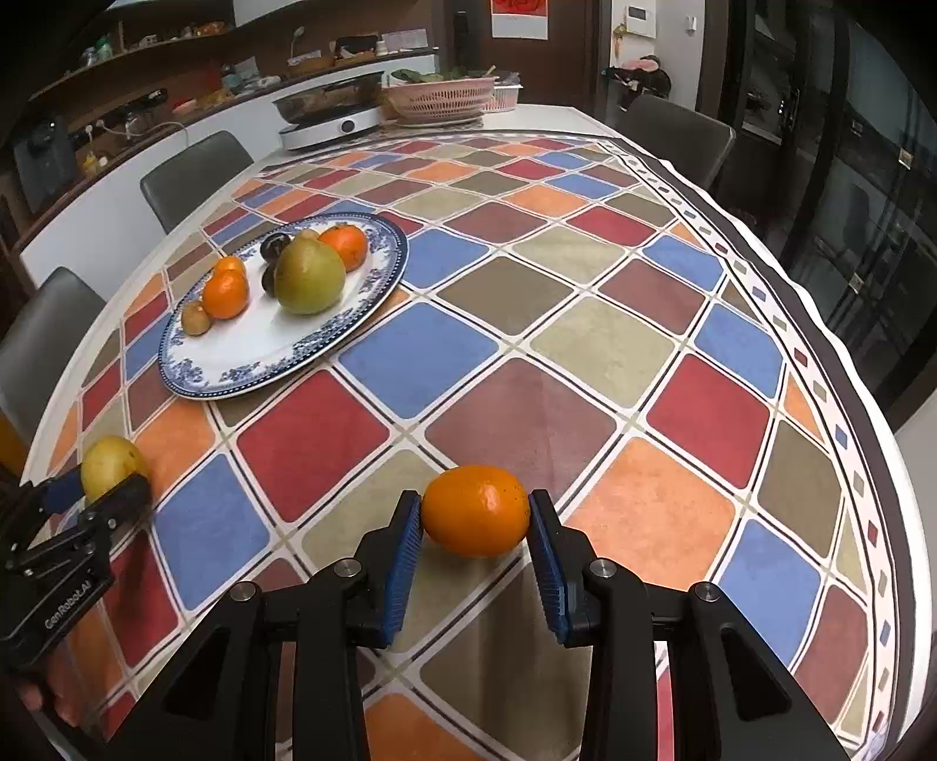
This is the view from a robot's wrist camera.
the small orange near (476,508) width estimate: 34 mm.
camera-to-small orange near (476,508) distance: 104 mm.
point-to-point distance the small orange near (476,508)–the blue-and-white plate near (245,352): 193 mm.
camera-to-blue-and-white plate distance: 204 mm.
